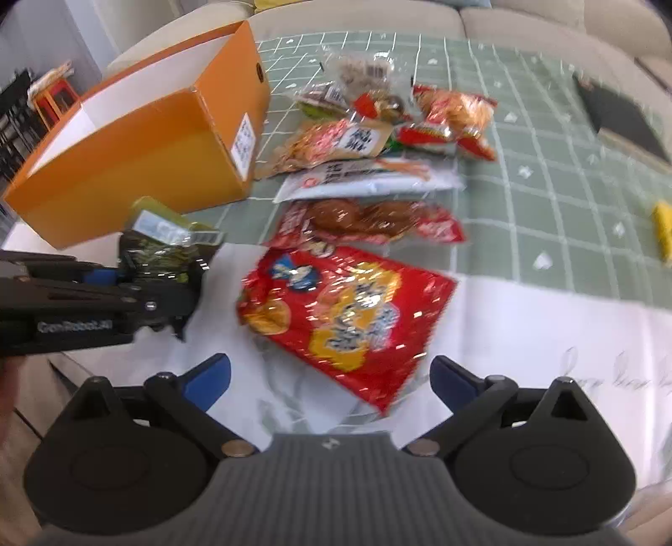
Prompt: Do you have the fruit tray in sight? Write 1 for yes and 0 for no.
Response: 0

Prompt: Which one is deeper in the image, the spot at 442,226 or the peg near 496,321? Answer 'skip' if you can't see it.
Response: skip

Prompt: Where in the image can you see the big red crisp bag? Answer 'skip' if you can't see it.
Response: 345,315

